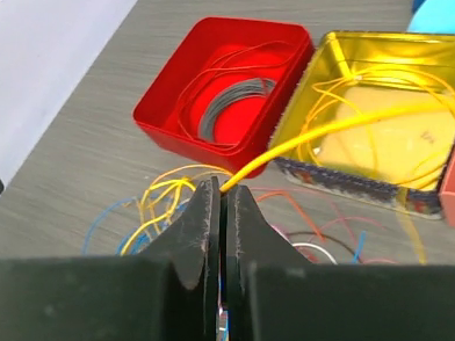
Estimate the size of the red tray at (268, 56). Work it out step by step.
Physical size ≈ 19.7 cm
Opposite edges: (187, 157), (254, 19)
Size in pixels = √((254 − 187)² + (157 − 19)²) = 153 px
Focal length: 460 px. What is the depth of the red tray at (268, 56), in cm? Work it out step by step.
Depth = focal length × physical size ÷ size in pixels = 460 × 19.7 ÷ 153 = 59.2 cm
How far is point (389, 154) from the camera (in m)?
0.449
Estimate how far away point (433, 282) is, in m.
0.034
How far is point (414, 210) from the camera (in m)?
0.398
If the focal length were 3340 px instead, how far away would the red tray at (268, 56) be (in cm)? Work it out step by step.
Depth = focal length × physical size ÷ size in pixels = 3340 × 19.7 ÷ 153 = 430.1 cm
